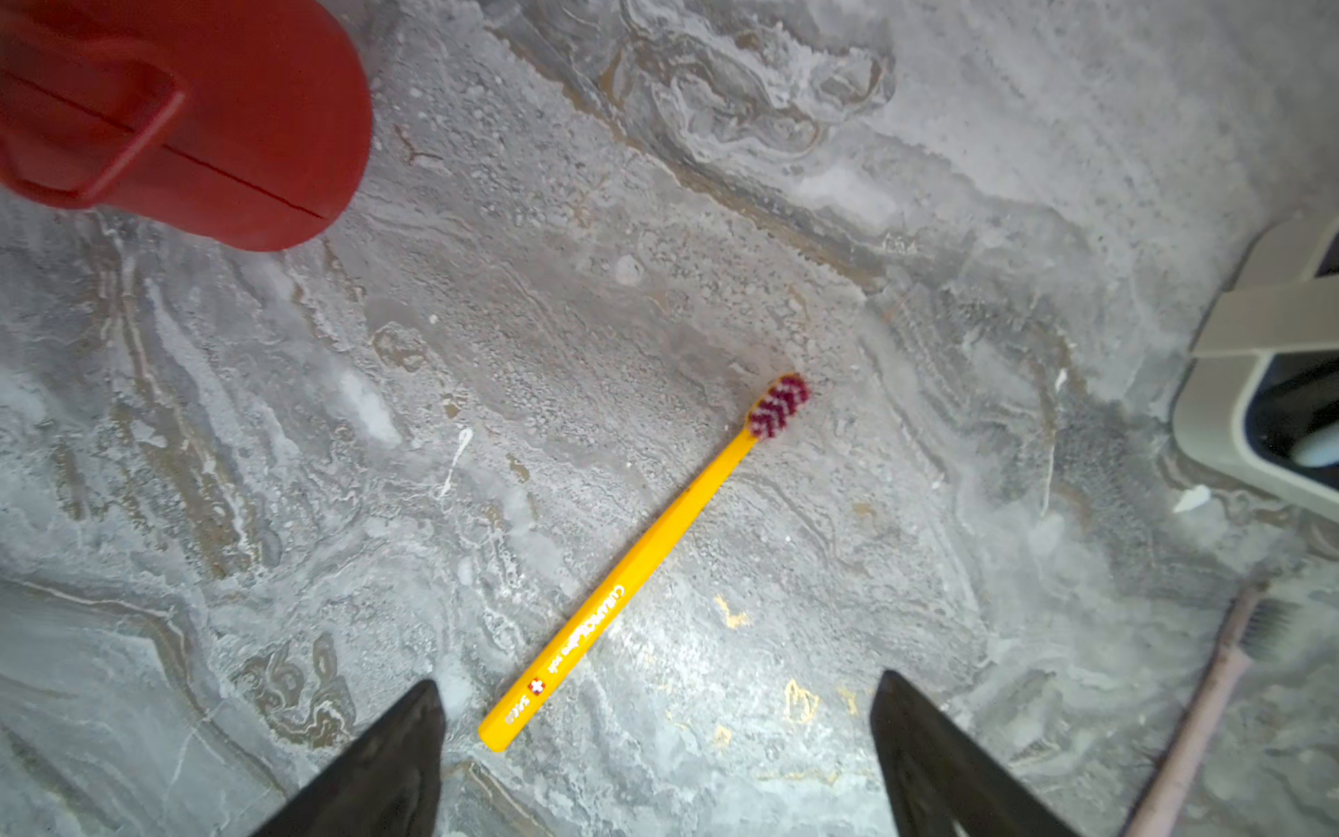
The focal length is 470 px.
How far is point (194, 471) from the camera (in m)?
0.189
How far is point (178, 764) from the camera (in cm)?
20.2
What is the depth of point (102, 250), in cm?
18.4
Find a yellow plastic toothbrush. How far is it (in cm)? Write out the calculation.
Location: (788, 393)
Edge pixels: (485, 744), (801, 378)
Size in the image = √((801 − 485)² + (744 − 378)²) = 484 px
Physical size ≈ 17.6 cm
Depth = focal length × physical size ÷ size in the image = 470 × 17.6 ÷ 484 = 17.1 cm
